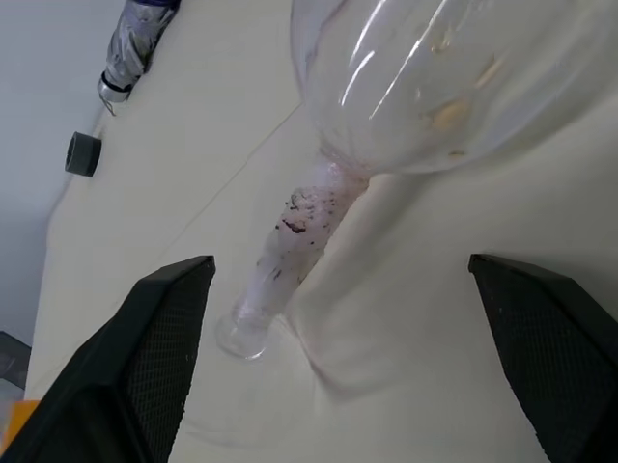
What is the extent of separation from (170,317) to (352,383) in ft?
0.27

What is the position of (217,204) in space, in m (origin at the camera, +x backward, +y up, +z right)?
(-0.245, 0.018, -0.055)

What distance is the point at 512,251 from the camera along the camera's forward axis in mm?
97

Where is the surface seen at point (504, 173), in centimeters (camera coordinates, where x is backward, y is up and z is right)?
(-10.3, 1.7, 5.5)

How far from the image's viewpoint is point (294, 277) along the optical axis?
11.7 cm

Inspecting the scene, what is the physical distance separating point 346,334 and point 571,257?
0.08 m

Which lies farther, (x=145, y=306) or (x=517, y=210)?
(x=517, y=210)

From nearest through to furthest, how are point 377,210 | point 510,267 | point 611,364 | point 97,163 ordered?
point 611,364 → point 510,267 → point 377,210 → point 97,163

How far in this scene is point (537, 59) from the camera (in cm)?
10.0

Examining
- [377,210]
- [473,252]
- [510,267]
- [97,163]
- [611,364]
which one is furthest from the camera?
[97,163]

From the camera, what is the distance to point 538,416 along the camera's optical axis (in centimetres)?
7.4

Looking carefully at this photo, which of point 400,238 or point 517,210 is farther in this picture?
point 400,238

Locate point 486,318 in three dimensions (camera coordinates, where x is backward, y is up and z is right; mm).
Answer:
(-97, -22, 47)

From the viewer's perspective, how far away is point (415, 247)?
122mm

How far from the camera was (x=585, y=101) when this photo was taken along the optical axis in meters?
0.09

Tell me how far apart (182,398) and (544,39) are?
12.5 cm

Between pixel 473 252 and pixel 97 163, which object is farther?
pixel 97 163

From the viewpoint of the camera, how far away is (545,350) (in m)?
0.07

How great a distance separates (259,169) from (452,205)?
0.410ft

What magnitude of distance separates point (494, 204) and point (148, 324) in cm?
9.1

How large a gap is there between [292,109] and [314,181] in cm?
10.5

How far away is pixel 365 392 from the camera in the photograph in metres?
0.13

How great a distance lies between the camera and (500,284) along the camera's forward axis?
8.5 centimetres
